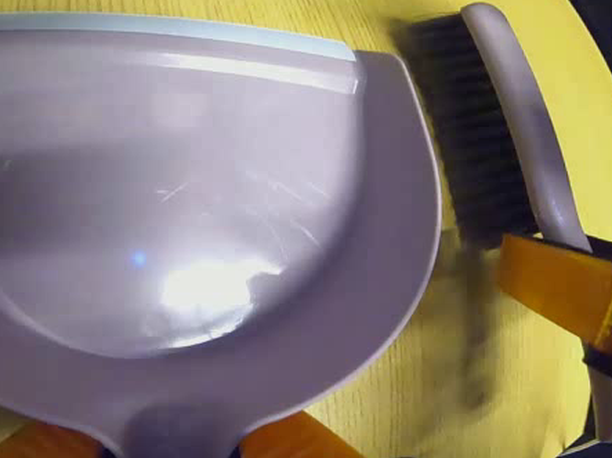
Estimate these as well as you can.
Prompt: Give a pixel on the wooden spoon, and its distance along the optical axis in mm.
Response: no wooden spoon visible

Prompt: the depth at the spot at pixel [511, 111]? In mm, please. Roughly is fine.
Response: 229 millimetres

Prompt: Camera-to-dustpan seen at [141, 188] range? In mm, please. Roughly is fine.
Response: 152 millimetres

